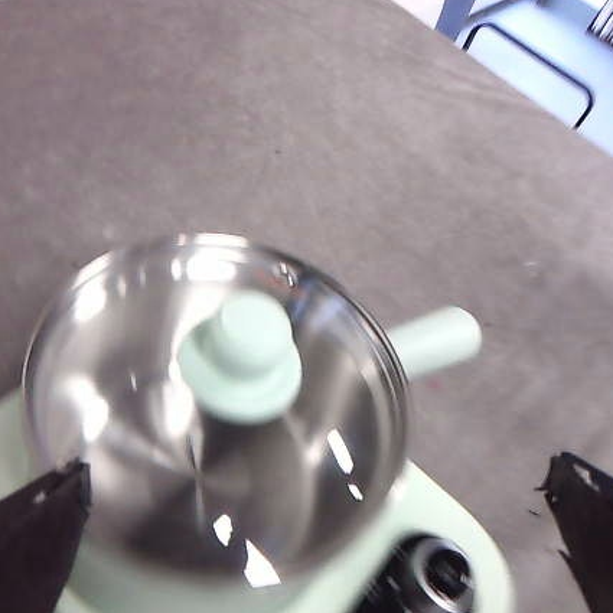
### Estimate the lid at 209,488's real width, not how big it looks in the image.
approximately 154 mm

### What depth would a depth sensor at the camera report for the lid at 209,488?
approximately 246 mm

